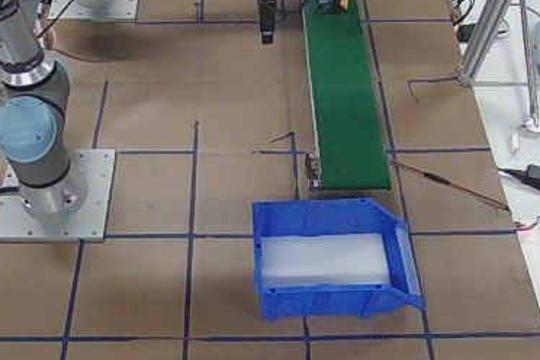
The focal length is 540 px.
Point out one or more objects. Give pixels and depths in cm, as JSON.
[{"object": "reacher grabber tool", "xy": [533, 124], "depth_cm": 142.5}, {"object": "red black wire pair", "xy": [433, 177], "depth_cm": 125.4}]
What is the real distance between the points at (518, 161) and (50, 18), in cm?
133.0
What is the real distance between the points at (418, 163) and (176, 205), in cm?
58.2
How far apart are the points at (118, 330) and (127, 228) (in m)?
0.243
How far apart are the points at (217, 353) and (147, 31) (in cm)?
98.4
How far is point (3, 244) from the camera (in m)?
1.172
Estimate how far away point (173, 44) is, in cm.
149.4
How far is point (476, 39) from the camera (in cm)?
130.0
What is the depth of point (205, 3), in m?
1.578
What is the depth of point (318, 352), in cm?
105.0
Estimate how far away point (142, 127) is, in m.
1.341
